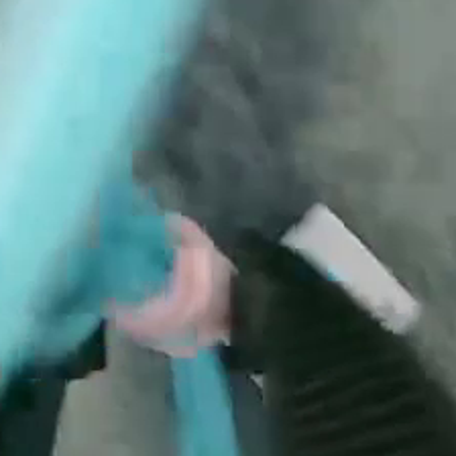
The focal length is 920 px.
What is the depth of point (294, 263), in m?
0.126
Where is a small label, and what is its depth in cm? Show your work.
Location: (330, 235)
Endpoints: (301, 222), (417, 317)
Size in pixels = sqrt((417 - 301)**2 + (317 - 222)**2) = 150 px
Physical size ~ 2.7 cm
Distance from the camera = focal length * physical size / size in pixels = 920 * 2.7 / 150 = 16.6 cm
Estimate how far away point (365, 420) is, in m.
0.094
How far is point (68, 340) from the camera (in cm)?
11.3
